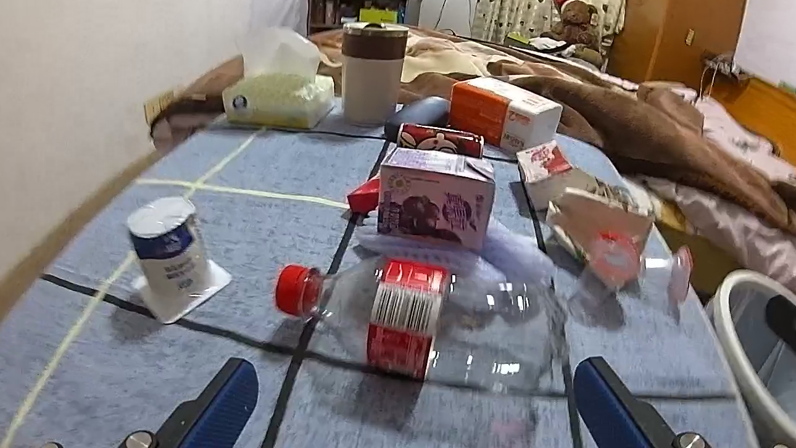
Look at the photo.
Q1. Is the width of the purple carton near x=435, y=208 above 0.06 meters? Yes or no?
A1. yes

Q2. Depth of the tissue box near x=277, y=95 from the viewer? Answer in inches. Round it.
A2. 17

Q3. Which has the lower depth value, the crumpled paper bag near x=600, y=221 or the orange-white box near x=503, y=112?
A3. crumpled paper bag

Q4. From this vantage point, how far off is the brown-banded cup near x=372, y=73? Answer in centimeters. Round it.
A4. 44

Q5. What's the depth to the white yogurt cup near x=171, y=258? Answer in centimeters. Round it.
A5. 20

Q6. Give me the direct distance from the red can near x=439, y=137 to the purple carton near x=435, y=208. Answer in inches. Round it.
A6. 6

